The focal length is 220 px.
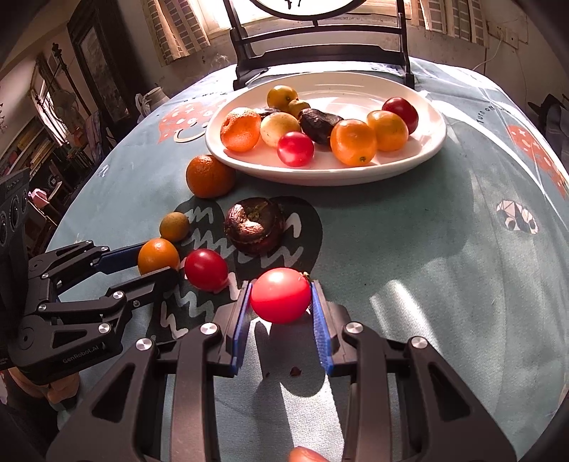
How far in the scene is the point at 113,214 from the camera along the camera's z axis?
0.764 ft

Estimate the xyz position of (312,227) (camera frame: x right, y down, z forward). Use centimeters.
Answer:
(2.1, -0.3, 15.3)

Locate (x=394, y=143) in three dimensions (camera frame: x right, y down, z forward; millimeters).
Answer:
(92, -73, 152)

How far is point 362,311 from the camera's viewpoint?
11.4 centimetres

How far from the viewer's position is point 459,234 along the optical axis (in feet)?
0.390

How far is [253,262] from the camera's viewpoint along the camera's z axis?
0.498 ft

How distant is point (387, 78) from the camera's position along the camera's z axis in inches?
11.93

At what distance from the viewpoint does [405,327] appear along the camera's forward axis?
0.099m

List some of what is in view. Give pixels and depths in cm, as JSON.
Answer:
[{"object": "bright red tomato", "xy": [281, 300], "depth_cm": 10.3}]

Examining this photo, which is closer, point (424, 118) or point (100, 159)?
point (424, 118)

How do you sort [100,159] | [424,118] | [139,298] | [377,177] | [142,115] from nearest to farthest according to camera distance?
[139,298]
[377,177]
[424,118]
[142,115]
[100,159]

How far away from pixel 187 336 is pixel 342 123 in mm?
163

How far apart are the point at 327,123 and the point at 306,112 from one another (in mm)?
23

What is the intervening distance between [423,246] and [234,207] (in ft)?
0.440

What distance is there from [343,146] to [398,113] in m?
0.081

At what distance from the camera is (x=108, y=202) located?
9.94 inches

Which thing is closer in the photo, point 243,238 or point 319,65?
point 243,238

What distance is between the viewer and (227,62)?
32.93 inches
